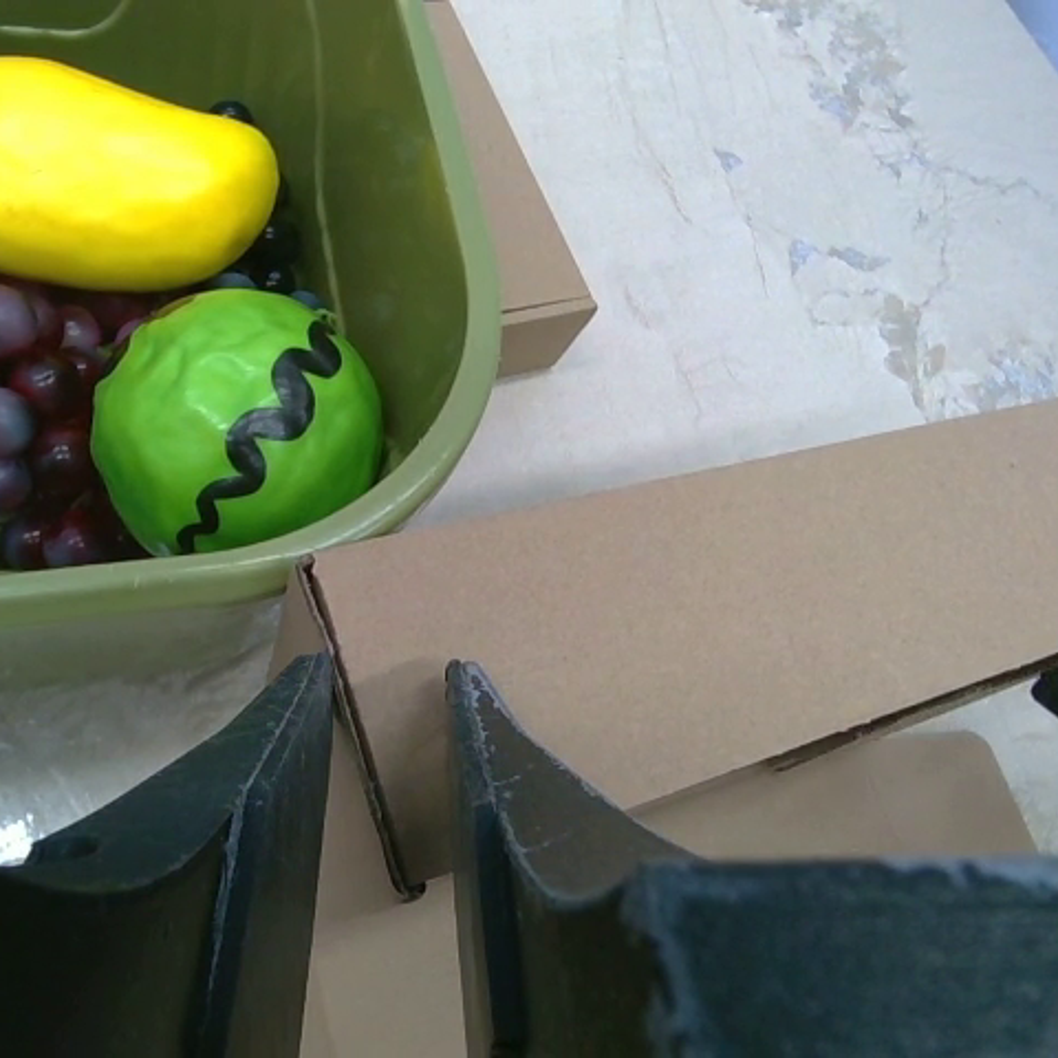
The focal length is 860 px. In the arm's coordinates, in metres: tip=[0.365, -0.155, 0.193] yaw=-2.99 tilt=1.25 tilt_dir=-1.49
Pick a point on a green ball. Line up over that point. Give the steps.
Green ball: at (236, 413)
Spot straight below the gripper: (387, 678)
Gap right in the image ≈ -0.030 m
Gap up in the image ≈ 0.075 m
Image right, in the arm's axes = (cos(yaw), sin(yaw)) = (cos(-2.99), sin(-2.99)) = (-0.989, -0.151)
Image up, in the arm's axes = (-sin(yaw), cos(yaw)) = (0.151, -0.989)
Move = gap right * image right + gap up * image up = -0.030 * (-0.989, -0.151) + 0.075 * (0.151, -0.989) = (0.041, -0.070) m
Target = tip + move = (0.365, -0.155) + (0.041, -0.070) = (0.406, -0.225) m
Length of the move = sqrt(0.041^2 + (-0.070)^2) = 0.081 m
Lined up already (within 0.02 m)? 0.081 >= 0.02, so no
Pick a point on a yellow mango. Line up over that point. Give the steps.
Yellow mango: at (7, 164)
Spot straight below the gripper: (387, 678)
Gap right in the image ≈ -0.101 m
Gap up in the image ≈ 0.155 m
Image right, in the arm's axes = (cos(yaw), sin(yaw)) = (cos(-2.99), sin(-2.99)) = (-0.989, -0.151)
Image up, in the arm's axes = (-sin(yaw), cos(yaw)) = (0.151, -0.989)
Move = gap right * image right + gap up * image up = -0.101 * (-0.989, -0.151) + 0.155 * (0.151, -0.989) = (0.123, -0.138) m
Target = tip + move = (0.365, -0.155) + (0.123, -0.138) = (0.488, -0.293) m
Length of the move = sqrt(0.123^2 + (-0.138)^2) = 0.185 m
Lined up already (within 0.02 m)? 0.185 >= 0.02, so no
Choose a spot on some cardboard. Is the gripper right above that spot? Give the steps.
Cardboard: at (545, 298)
Spot straight below the gripper: (387, 678)
Gap right in the image ≈ 0.085 m
Gap up in the image ≈ 0.192 m
Image right, in the arm's axes = (cos(yaw), sin(yaw)) = (cos(-2.99), sin(-2.99)) = (-0.989, -0.151)
Image up, in the arm's axes = (-sin(yaw), cos(yaw)) = (0.151, -0.989)
Move = gap right * image right + gap up * image up = 0.085 * (-0.989, -0.151) + 0.192 * (0.151, -0.989) = (-0.055, -0.203) m
Target = tip + move = (0.365, -0.155) + (-0.055, -0.203) = (0.310, -0.358) m
Length of the move = sqrt((-0.055)^2 + (-0.203)^2) = 0.210 m
Lined up (within 0.02 m)? 0.210 >= 0.02, so no
